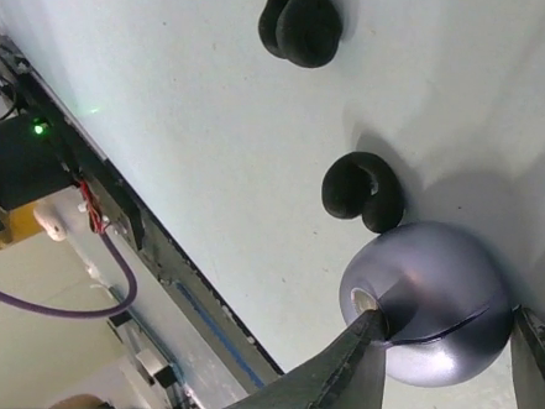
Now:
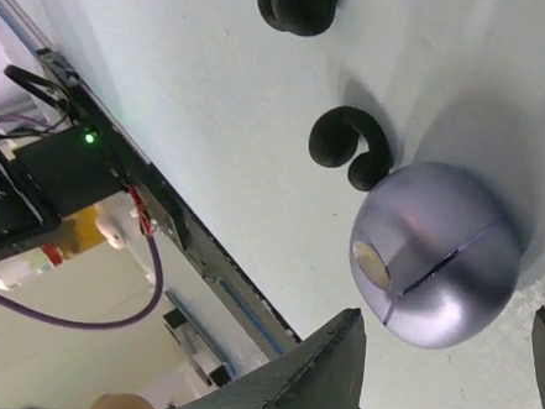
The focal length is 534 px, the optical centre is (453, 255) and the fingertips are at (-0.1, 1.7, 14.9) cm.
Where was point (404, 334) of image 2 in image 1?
[399, 372]
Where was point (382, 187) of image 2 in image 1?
[389, 241]
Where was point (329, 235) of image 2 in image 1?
[306, 251]
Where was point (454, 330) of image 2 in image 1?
[449, 375]
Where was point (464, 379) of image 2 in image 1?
[438, 399]
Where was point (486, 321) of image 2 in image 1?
[480, 368]
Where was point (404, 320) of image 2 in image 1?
[401, 356]
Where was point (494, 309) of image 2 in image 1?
[489, 357]
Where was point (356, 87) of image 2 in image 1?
[354, 118]
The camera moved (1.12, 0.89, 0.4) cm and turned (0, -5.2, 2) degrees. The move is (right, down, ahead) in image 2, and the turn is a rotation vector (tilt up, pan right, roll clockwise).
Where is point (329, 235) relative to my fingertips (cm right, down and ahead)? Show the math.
Same point in image 1: (306, 251)
Lens distortion: small
With the camera's turn undone = (306, 251) rotated by (0, 5.2, -2) degrees = (357, 255)
Disparity in x = 357 - 329 = 28 px
Pixels from centre = 357 - 453 = -96 px
Depth = (focal length * move right - pixels from centre * move ahead) / disparity = (534 * 1.12 - (-96) * 0.4) / 28 = (598.08 - (-38.4)) / 28 = 636.48 / 28 = 22.7 cm
Right of the camera = (x - centre x) * depth / focal length = (329 - 453) * 22.7 / 534 = -5.3 cm
Down from the camera = (y - centre y) * depth / focal length = (235 - 255) * 22.7 / 534 = -0.9 cm
Offset = (right, down, depth) - fingertips = (-5.3, -0.9, 22.7) - (-0.1, 1.7, 14.9) = (-5.2, -2.6, 7.8) cm
If I closed now, would that point be between the fingertips? no
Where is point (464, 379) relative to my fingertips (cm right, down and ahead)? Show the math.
Same point in image 1: (438, 399)
Lens distortion: small
With the camera's turn undone = (438, 399) rotated by (0, 5.2, -2) degrees = (492, 399)
Disparity in x = 492 - 464 = 28 px
Pixels from centre = 492 - 453 = 39 px
Depth = (focal length * move right - pixels from centre * move ahead) / disparity = (534 * 1.12 - 39 * 0.4) / 28 = (598.08 - 15.6) / 28 = 582.48 / 28 = 20.8 cm
Right of the camera = (x - centre x) * depth / focal length = (464 - 453) * 20.8 / 534 = 0.4 cm
Down from the camera = (y - centre y) * depth / focal length = (379 - 255) * 20.8 / 534 = 4.8 cm
Offset = (right, down, depth) - fingertips = (0.4, 4.8, 20.8) - (-0.1, 1.7, 14.9) = (0.5, 3.1, 5.9) cm
If I closed now, would that point be between the fingertips? no
